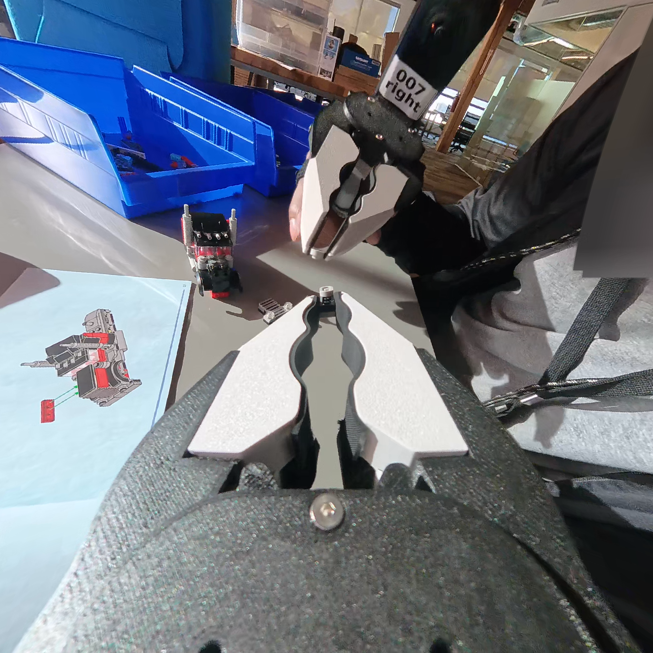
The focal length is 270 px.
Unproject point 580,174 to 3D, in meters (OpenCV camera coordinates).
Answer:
(0.252, -0.150, 0.271)

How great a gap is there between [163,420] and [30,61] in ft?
1.955

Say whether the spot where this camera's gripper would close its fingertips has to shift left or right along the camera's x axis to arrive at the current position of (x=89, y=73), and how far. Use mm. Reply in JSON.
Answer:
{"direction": "left", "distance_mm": 362}

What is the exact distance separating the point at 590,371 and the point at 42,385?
1.233ft

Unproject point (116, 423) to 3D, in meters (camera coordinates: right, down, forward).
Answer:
(-0.128, 0.059, 0.167)

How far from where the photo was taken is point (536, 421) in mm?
226

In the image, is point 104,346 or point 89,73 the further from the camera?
point 89,73

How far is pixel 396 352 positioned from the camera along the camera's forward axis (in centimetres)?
9.4

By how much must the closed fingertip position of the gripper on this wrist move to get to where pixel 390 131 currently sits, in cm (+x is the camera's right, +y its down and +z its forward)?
(5.0, -13.5, 6.0)

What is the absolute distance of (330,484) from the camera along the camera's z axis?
0.177 meters

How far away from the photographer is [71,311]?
0.702 feet

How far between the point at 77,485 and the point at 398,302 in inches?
12.72

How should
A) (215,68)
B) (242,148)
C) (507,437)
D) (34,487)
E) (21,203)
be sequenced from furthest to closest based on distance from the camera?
(215,68)
(242,148)
(21,203)
(34,487)
(507,437)

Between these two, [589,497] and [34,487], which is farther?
[589,497]

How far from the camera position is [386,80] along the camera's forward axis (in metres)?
0.209

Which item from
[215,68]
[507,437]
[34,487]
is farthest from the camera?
[215,68]

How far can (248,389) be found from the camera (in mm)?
81

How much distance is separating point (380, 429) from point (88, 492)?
16.5 centimetres

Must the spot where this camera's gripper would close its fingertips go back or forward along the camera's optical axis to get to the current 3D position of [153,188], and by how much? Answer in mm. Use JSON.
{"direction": "forward", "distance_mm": 154}

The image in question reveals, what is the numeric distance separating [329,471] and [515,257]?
11.22 inches

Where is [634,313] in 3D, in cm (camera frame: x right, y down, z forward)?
(21.2, -0.9, 18.9)

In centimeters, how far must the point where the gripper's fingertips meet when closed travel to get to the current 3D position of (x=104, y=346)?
17.3

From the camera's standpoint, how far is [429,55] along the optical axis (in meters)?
0.181

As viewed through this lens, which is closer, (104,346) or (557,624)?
(557,624)

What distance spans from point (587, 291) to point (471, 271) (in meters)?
0.132

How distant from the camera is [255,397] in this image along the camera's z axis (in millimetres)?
78

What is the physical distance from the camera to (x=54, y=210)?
0.973ft
